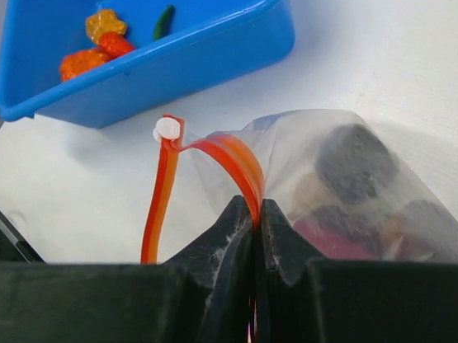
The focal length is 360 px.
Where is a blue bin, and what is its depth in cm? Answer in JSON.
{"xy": [232, 36], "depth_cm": 35.9}
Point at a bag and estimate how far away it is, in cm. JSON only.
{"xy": [307, 158], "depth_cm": 38.1}
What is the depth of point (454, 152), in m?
0.331
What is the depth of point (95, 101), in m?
0.431
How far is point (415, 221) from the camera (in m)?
0.321
